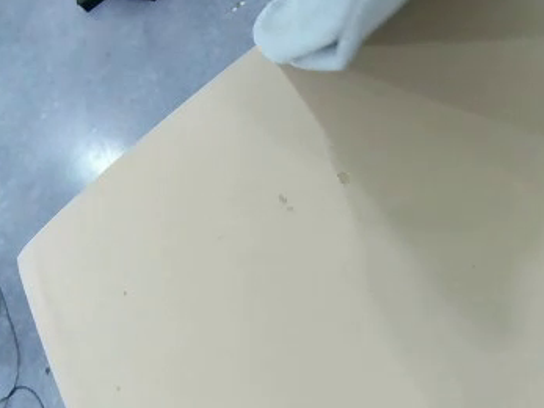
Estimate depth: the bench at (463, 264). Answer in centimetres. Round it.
Around 43 centimetres.
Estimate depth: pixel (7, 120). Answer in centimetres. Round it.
Around 217 centimetres.
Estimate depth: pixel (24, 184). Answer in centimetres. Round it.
Around 201 centimetres.
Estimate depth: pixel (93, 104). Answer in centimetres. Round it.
Around 195 centimetres.
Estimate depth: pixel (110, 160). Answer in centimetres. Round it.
Around 183 centimetres.
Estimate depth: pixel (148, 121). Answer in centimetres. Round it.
Around 180 centimetres.
